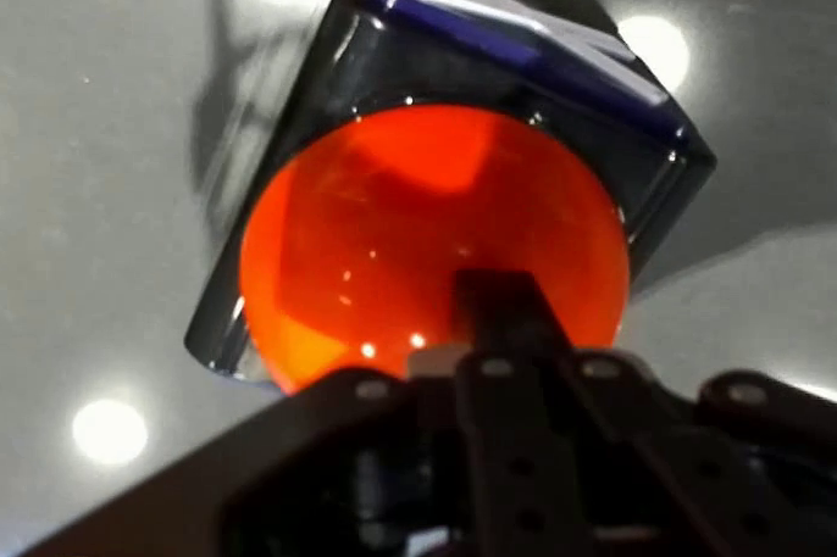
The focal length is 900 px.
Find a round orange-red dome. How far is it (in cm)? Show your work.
Pixel: (387, 218)
Opposite edges: (239, 265), (618, 209)
Size in the image = √((618 - 239)² + (265 - 209)²) = 383 px
Actual size ≈ 8.1 cm
Distance from the camera = focal length × actual size / size in the image = 900 × 8.1 / 383 = 19.0 cm
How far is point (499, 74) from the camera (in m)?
0.194
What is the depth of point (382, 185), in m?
0.176
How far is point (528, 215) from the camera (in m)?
0.177
